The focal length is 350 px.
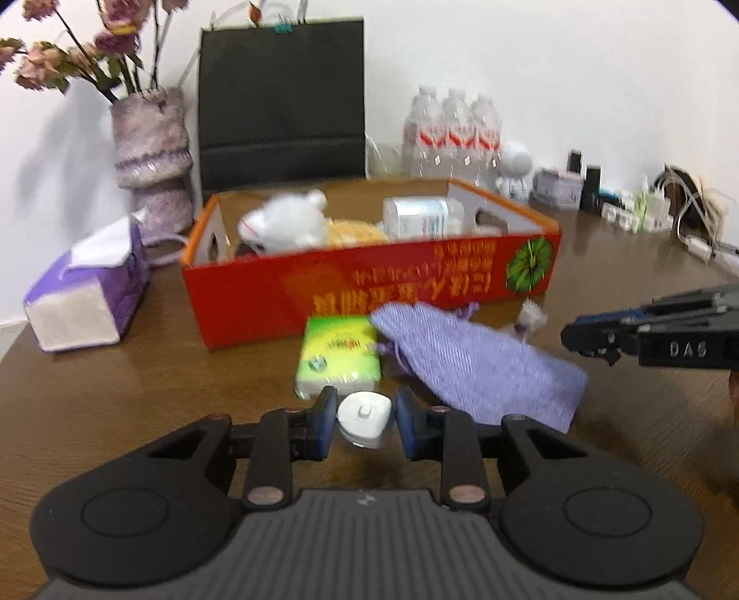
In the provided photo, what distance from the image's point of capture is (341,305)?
0.849ft

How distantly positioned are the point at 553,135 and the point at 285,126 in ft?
2.07

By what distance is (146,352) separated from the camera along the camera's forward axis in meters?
0.24

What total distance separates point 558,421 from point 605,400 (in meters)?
0.06

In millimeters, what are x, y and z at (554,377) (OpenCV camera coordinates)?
(125, 45, 204)

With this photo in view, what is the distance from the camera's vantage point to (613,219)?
0.62 meters

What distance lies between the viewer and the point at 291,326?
0.839ft

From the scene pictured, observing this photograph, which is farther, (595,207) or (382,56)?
(595,207)

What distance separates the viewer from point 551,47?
0.55m

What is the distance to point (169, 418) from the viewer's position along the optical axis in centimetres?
18.9

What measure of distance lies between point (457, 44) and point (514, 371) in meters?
0.66

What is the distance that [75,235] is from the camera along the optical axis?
51.2 centimetres

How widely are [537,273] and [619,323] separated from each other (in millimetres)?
153

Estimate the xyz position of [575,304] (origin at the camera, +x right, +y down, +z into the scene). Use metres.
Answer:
(0.215, -0.006, 0.311)

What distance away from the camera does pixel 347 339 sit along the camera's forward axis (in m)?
0.23

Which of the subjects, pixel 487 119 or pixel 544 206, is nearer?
pixel 487 119

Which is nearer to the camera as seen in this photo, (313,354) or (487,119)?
(313,354)

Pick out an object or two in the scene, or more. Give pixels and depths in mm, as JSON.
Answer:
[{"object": "small white hook", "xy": [363, 418], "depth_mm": 133}, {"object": "green tissue pack", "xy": [339, 357], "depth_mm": 212}]
